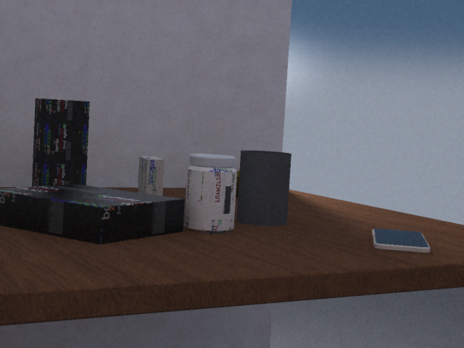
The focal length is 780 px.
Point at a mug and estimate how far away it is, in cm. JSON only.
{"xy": [263, 188], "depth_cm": 117.4}
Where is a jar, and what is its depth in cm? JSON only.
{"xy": [210, 193], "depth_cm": 105.6}
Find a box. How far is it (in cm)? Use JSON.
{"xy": [60, 142], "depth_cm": 133.4}
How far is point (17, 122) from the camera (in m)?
1.525
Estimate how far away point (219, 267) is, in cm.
84.1
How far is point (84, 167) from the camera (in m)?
1.362
